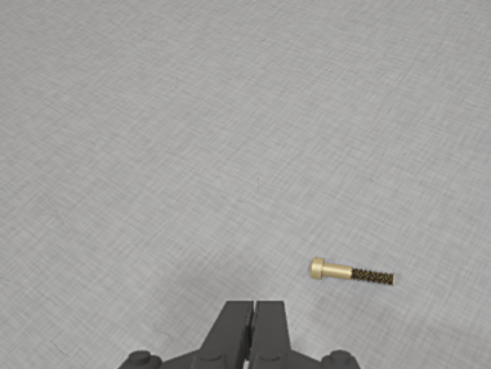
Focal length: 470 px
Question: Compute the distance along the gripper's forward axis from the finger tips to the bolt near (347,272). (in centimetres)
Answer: The bolt near (347,272) is 5 cm ahead.

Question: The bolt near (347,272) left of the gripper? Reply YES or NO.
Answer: NO.

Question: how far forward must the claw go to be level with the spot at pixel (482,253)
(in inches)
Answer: 2 in.

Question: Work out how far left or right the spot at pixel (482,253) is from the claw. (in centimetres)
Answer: Should be 9 cm to the right.

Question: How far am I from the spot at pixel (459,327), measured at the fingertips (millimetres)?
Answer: Distance is 88 mm.

